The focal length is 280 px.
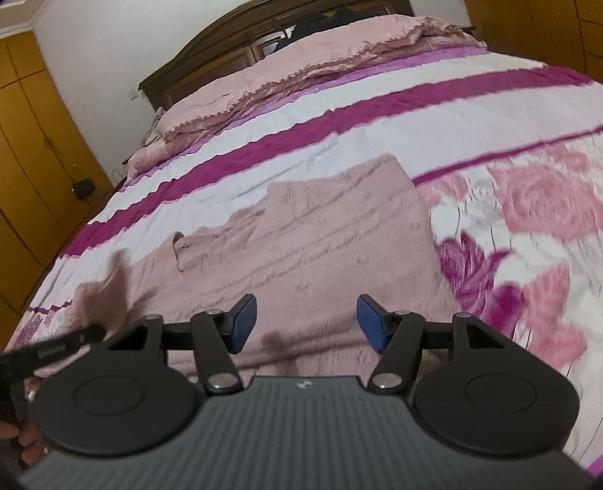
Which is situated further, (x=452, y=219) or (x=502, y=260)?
(x=452, y=219)

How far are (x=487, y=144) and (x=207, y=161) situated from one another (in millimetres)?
609

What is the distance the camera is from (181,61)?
65.82 inches

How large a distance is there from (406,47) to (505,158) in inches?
35.58

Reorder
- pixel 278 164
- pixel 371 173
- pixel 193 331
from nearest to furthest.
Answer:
pixel 193 331 < pixel 371 173 < pixel 278 164

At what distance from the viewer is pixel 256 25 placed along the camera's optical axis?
1.54 m

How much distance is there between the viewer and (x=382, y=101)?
51.2 cm

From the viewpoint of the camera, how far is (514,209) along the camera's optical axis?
0.18 m

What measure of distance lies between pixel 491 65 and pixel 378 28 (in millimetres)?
738

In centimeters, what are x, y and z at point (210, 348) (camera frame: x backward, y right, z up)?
(-7.0, -2.7, -3.2)

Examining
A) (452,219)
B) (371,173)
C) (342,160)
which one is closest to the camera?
(452,219)

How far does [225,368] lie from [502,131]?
36.5cm

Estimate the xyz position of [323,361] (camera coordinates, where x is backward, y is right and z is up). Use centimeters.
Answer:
(-15.3, 1.0, -7.6)

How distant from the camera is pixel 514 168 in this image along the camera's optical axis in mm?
209

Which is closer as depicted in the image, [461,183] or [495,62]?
[461,183]

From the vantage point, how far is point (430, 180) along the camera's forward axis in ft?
0.81

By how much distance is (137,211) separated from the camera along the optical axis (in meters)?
0.60

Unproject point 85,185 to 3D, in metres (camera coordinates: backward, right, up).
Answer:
(-1.946, -2.019, 0.433)

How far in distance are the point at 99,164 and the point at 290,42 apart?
217.7 cm

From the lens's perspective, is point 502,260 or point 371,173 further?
point 371,173

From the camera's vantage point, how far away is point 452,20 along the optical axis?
1438 millimetres

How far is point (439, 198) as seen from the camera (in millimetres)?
223

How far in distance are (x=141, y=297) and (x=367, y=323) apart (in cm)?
28.3
